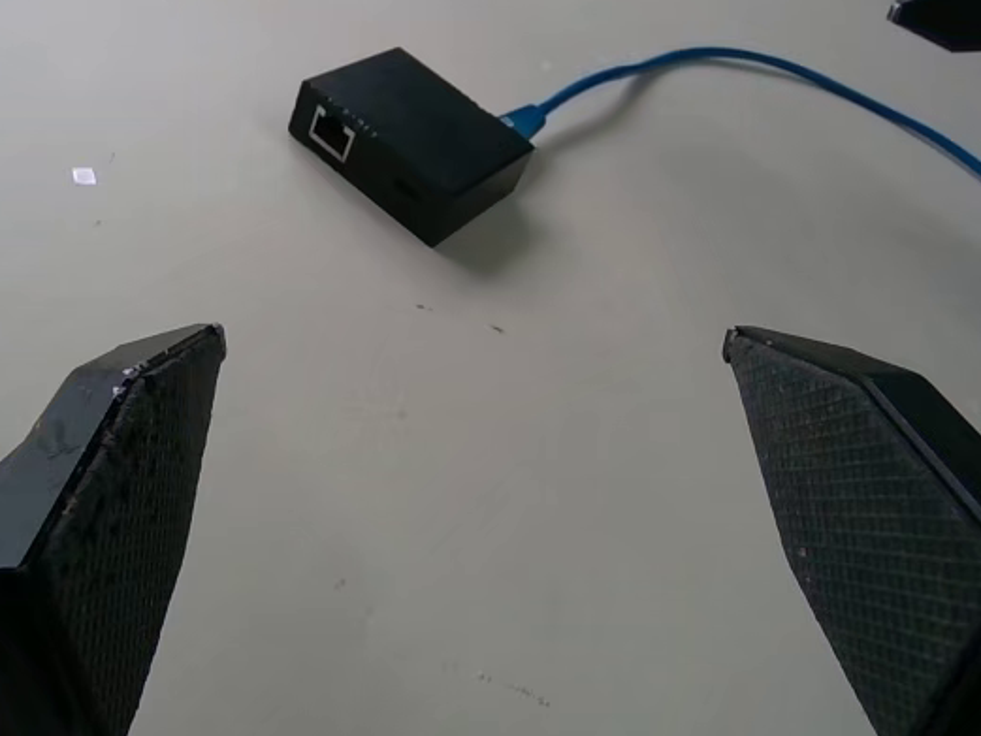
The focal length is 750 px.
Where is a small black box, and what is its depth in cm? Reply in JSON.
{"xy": [385, 121], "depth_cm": 21.0}
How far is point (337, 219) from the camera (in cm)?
20.9
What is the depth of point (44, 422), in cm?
7.0
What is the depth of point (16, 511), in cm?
6.1
